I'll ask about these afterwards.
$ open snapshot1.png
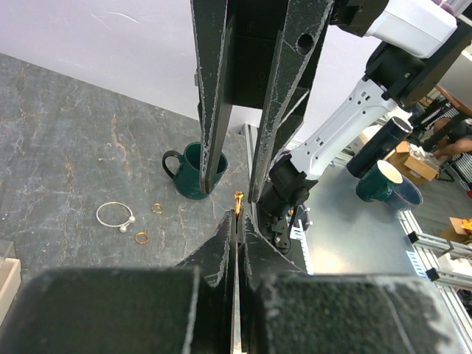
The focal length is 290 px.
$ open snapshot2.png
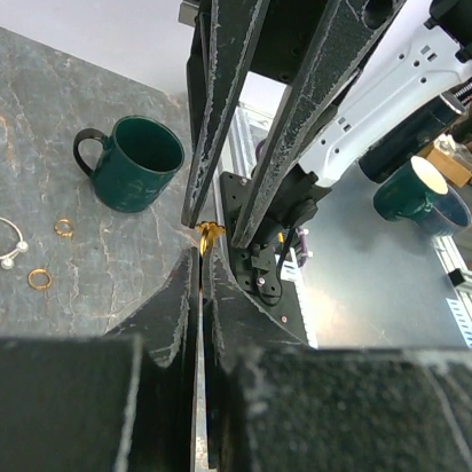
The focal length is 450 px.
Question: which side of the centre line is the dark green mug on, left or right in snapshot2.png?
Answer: Left.

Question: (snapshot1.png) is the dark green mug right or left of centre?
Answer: Right.

